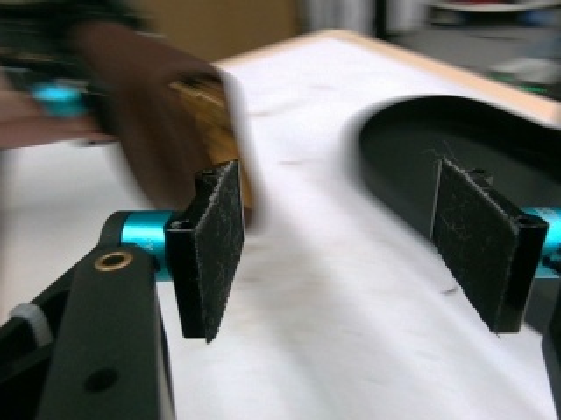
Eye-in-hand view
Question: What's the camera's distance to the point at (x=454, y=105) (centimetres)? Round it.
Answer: 37cm

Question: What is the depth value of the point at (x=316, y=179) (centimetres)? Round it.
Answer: 35cm

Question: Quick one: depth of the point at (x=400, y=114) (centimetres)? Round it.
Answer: 39cm

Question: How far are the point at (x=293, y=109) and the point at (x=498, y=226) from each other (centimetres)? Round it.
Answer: 41cm

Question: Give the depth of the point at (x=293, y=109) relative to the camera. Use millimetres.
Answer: 464mm

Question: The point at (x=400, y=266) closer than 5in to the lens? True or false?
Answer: false

